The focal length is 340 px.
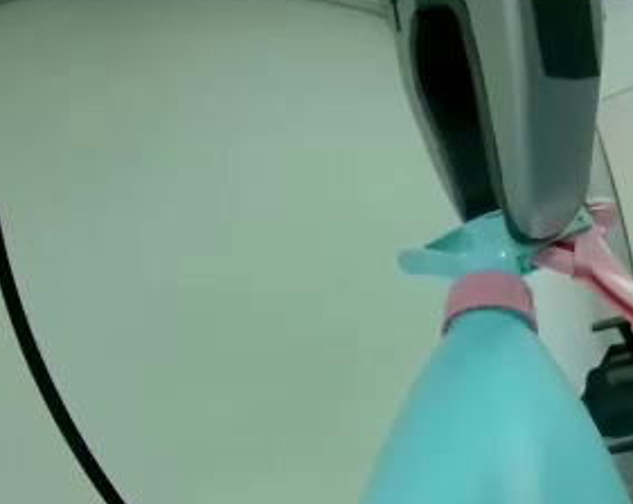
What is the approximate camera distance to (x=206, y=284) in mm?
1009

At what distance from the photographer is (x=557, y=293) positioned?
157.6cm

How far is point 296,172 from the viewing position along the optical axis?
1.255 m

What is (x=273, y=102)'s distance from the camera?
4.317 ft

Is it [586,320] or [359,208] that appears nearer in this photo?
[359,208]

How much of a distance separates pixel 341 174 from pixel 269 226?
358mm

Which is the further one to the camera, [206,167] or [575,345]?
[575,345]

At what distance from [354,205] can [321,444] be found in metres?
0.830

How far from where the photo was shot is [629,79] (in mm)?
1577

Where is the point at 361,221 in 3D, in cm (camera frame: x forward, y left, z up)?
(130.1, -15.8, 11.3)

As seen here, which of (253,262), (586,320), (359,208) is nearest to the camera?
(253,262)

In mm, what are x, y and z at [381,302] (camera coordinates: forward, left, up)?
(1214, -223, -174)

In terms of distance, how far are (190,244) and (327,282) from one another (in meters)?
0.420

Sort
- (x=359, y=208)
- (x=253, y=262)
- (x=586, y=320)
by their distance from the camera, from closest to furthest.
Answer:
(x=253, y=262)
(x=359, y=208)
(x=586, y=320)

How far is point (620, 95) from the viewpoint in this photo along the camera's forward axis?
146.1cm

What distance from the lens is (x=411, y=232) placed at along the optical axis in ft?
4.543

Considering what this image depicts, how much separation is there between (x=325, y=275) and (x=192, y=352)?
462 mm

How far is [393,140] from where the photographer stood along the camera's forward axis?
1521 millimetres

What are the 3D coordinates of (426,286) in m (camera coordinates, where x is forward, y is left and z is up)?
(1.328, -0.426, -0.127)

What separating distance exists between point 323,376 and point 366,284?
0.358 meters

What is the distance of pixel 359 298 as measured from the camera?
3.888 ft

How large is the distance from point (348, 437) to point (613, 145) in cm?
206.2
